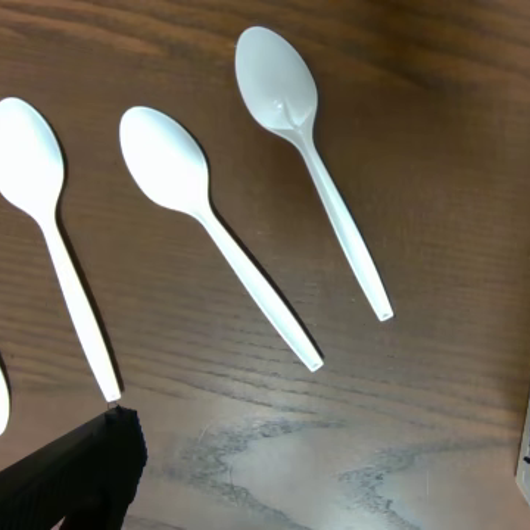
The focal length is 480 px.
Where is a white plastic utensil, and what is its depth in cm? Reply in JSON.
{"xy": [25, 159], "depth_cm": 24.9}
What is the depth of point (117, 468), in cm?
8.8
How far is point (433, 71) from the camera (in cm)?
25.1
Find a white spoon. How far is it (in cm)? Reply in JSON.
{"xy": [274, 75], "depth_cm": 24.9}
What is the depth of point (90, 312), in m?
0.25
